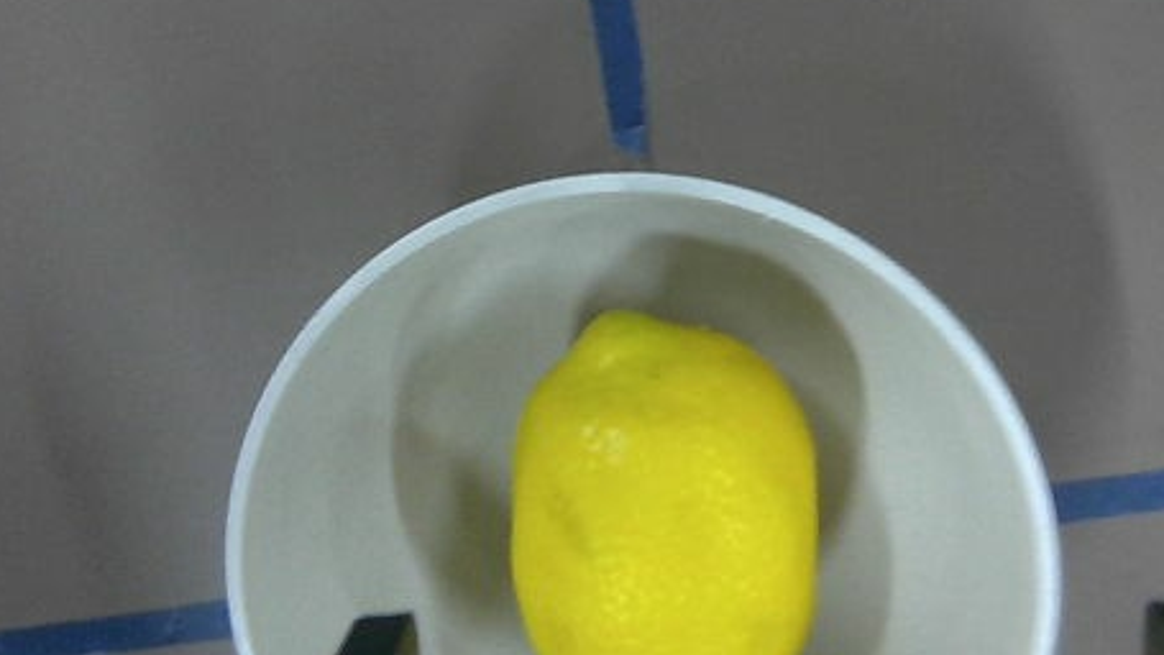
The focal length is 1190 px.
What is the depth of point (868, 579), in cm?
26.2
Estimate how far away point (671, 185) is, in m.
0.200
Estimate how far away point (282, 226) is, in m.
0.279
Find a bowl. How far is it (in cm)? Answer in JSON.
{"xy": [369, 487], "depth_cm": 24.8}
